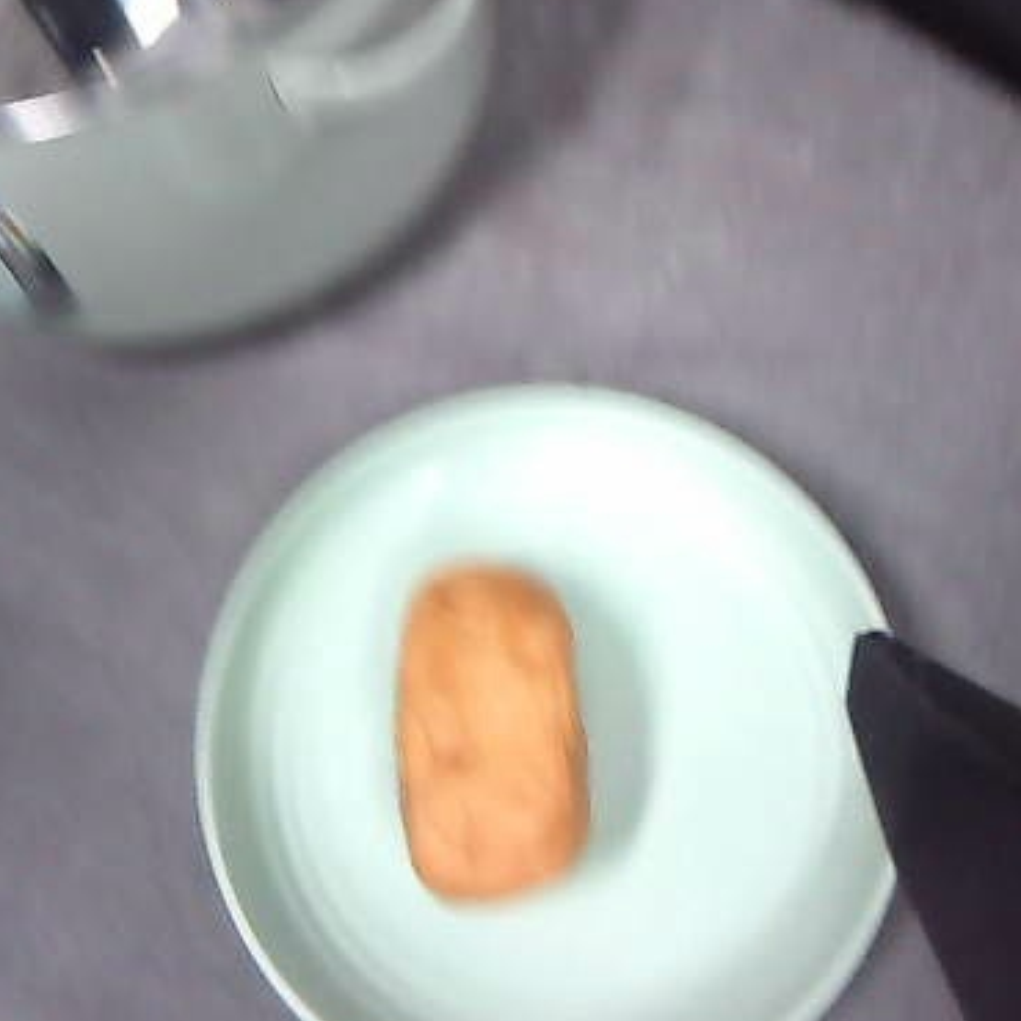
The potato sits 12.7 inches from the camera.
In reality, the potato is 1.9 inches wide.
